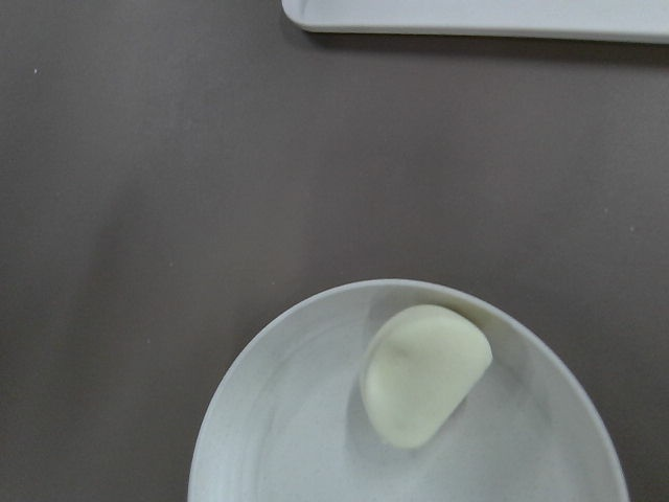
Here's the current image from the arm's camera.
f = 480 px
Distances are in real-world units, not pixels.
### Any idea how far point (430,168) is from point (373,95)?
6.6 cm

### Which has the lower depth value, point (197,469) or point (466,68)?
point (197,469)

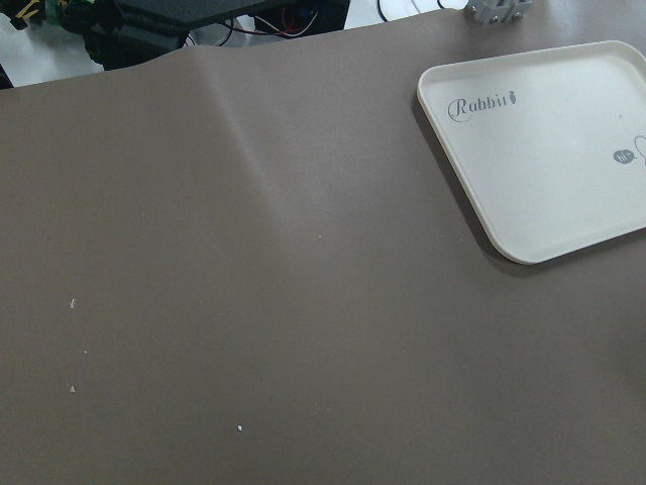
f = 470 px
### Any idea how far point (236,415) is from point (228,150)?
21.7 cm

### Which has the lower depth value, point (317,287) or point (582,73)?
point (317,287)

